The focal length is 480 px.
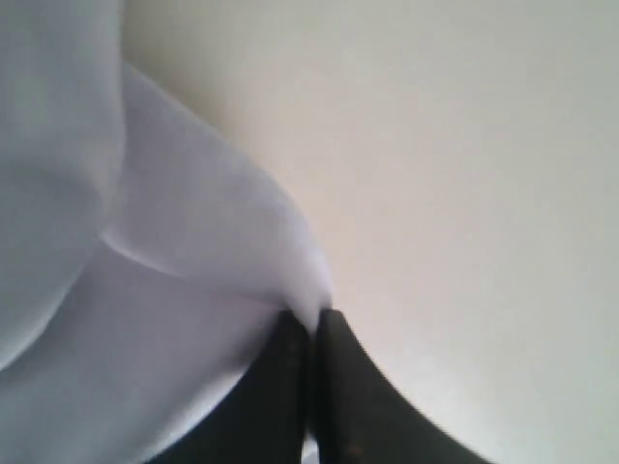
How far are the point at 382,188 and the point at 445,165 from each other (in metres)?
0.03

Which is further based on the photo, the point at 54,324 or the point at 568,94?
the point at 568,94

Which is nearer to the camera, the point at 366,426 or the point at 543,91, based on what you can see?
the point at 366,426

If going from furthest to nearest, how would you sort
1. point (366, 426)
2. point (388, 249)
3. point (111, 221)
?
point (388, 249)
point (111, 221)
point (366, 426)

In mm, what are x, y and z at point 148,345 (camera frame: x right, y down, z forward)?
(-45, 38, 135)

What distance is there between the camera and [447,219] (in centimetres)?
17.2

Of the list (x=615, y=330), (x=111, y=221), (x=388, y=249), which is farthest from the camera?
(x=615, y=330)

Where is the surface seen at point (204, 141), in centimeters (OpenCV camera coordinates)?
(-2.9, -2.0, 13.5)

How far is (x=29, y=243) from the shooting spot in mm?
126

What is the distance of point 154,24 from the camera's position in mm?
131

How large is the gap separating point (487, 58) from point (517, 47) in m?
0.01

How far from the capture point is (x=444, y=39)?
155 mm

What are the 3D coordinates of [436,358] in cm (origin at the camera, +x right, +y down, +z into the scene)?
(5.0, 5.7, 18.6)

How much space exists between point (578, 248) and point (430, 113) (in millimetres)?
89

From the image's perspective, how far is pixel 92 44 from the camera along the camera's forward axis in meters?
0.12

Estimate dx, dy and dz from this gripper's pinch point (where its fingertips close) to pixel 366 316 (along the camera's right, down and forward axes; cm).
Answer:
(2.1, 0.6, 5.2)

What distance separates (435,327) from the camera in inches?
7.17

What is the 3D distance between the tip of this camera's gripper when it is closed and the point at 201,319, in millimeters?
33

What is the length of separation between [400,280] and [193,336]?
0.251 ft

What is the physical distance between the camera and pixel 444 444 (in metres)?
0.07

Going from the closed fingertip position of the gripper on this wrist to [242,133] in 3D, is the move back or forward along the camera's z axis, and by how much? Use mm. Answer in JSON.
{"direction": "forward", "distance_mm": 24}

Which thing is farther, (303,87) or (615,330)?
(615,330)

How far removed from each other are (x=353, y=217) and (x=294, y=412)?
0.303 ft

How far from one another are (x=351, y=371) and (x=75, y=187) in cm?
8.6

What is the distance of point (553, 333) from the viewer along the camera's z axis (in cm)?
20.2

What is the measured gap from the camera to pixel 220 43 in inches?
5.38

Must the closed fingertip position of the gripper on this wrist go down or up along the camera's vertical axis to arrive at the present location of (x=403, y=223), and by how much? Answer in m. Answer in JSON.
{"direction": "up", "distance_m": 0.028}
